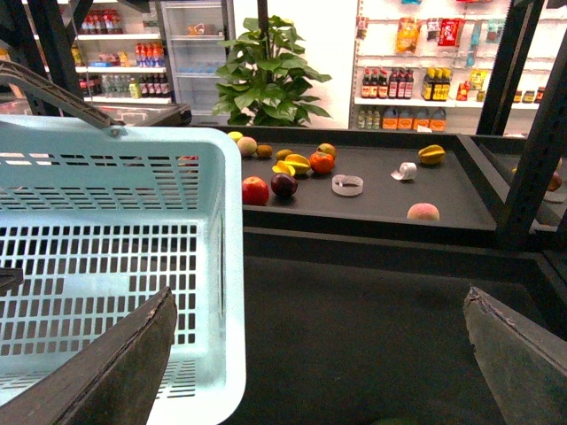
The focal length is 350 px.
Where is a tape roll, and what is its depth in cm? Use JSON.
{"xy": [347, 185], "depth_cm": 119.6}
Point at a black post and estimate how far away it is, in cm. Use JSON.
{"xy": [540, 150], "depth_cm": 67.9}
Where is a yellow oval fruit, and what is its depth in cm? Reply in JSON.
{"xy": [299, 163], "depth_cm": 128.3}
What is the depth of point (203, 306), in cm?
46.9
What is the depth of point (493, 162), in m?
1.291
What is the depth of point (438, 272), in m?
0.788
